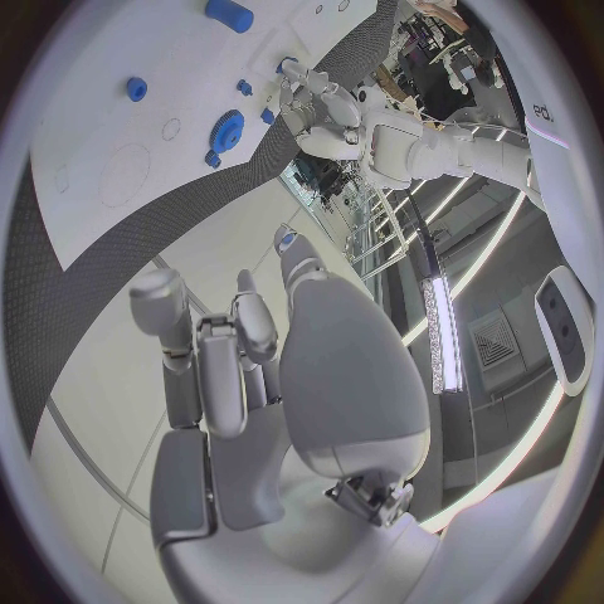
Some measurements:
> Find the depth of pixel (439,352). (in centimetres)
50 centimetres
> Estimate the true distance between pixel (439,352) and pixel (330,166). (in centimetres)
198 centimetres
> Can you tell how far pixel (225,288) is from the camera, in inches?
47 inches
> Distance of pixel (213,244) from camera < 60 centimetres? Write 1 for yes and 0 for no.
0
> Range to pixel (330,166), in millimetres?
1803 millimetres
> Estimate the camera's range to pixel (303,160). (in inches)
75 inches
